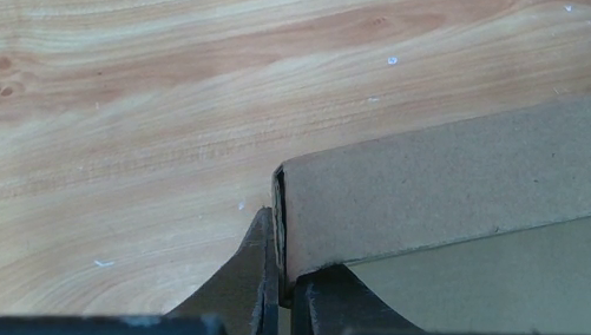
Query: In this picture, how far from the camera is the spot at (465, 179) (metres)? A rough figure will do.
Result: I'd estimate 0.09 metres.
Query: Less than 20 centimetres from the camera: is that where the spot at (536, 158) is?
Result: yes
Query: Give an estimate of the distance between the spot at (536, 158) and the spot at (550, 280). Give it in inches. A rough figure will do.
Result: I get 4 inches.
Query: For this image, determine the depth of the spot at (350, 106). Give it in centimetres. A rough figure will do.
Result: Close to 18 centimetres.
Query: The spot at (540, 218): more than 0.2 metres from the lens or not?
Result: no
